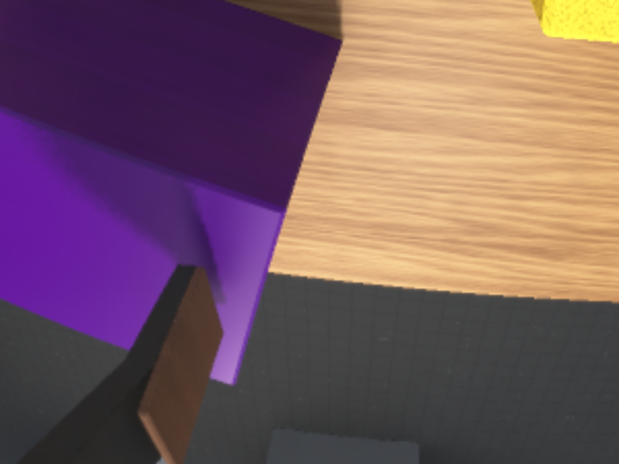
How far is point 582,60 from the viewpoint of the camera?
0.177 meters

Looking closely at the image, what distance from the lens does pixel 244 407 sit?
5.068 ft

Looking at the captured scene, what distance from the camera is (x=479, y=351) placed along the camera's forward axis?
1286 millimetres

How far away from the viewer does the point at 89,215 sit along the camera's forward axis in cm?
13.3

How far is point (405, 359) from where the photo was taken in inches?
52.51

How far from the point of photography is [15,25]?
0.143 metres
